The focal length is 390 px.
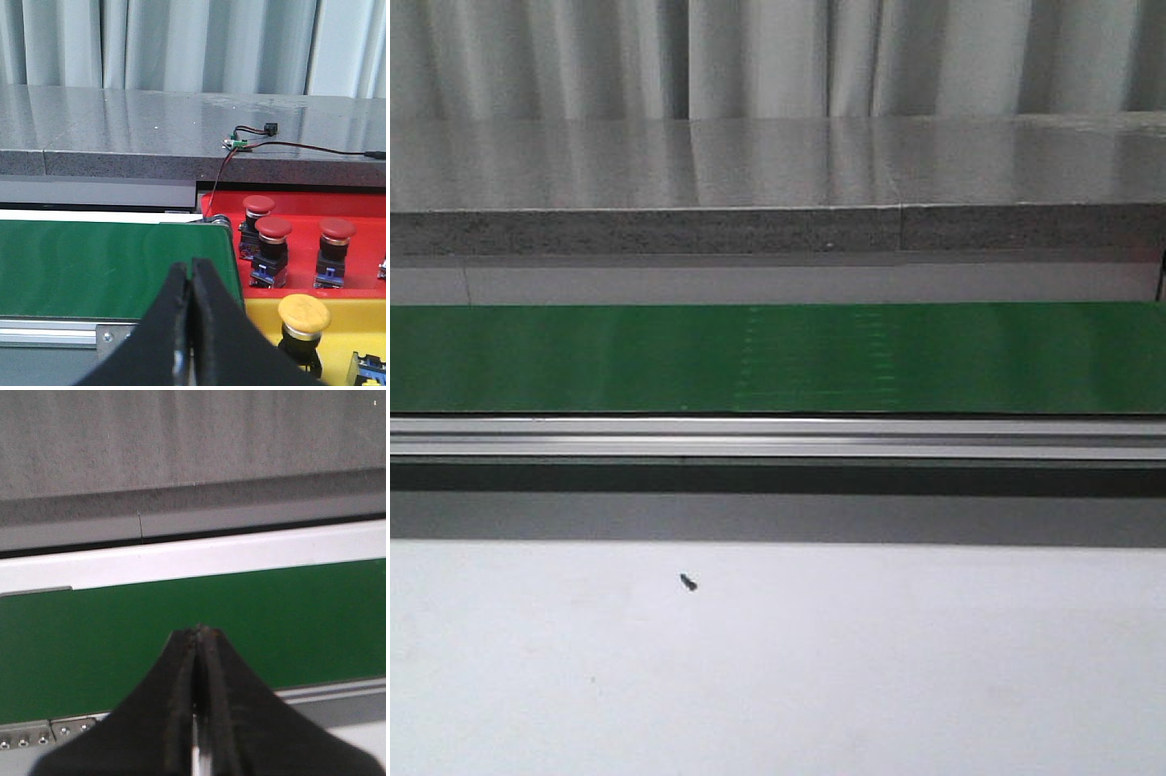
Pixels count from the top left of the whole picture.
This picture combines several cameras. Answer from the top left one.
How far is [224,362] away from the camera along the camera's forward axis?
67mm

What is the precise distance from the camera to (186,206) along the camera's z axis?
2.032ft

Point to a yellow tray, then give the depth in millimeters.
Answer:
(359, 322), 385 millimeters

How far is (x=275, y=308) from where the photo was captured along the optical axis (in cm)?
37.8

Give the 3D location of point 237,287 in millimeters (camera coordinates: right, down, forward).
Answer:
(37, 79, 334)

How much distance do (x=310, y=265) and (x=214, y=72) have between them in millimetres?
802

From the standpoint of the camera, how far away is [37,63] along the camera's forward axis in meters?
1.104

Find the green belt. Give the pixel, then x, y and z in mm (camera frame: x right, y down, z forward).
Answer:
(78, 261), at (-103, 61, 358)

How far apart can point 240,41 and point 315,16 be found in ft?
0.679

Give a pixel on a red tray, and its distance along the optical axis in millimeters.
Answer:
(366,211), 613 millimeters

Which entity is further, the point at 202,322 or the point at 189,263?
the point at 189,263

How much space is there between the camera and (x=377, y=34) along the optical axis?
3.511ft

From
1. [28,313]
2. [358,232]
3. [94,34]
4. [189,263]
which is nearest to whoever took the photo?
[28,313]

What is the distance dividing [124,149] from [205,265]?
1.637 feet

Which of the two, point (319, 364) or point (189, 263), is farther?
point (189, 263)

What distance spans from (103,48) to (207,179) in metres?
0.702

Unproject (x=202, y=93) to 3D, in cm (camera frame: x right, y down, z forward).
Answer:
(2.8, -27.6, 109.7)

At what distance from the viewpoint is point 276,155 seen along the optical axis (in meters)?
0.585

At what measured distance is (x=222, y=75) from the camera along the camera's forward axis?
3.818ft

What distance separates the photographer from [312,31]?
1.103m
